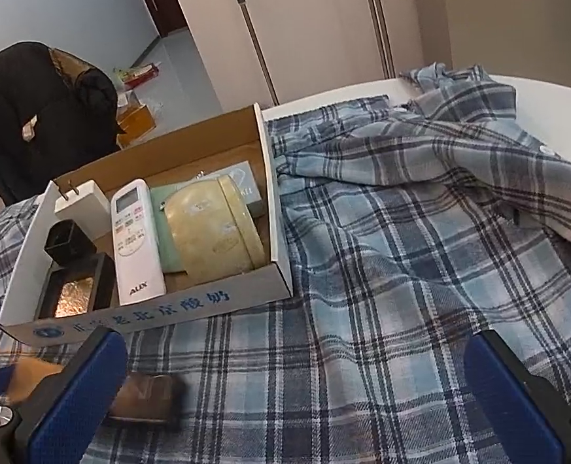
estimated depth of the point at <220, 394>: 0.22 metres
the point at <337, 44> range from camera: 1.53 metres
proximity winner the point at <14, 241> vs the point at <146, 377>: the point at <146, 377>
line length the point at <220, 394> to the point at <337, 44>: 1.59 metres
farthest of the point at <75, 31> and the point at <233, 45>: the point at <75, 31>
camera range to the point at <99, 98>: 1.31 metres
